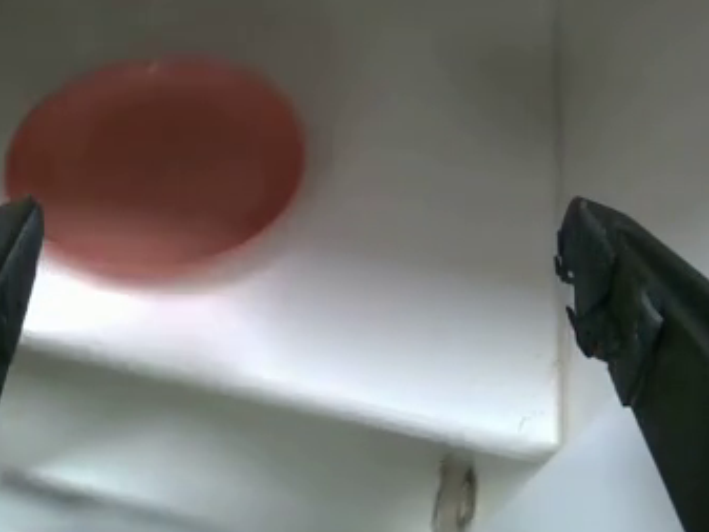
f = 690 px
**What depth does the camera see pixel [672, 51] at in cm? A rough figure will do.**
28 cm

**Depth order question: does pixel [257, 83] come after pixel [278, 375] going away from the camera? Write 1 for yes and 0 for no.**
1

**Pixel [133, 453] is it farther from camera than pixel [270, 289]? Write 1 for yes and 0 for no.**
1

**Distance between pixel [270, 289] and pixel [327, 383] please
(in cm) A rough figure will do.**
6 cm

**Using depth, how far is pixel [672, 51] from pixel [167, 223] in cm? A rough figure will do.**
24 cm

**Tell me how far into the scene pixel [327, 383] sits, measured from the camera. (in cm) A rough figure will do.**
33 cm

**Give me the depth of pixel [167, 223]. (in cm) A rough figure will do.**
35 cm

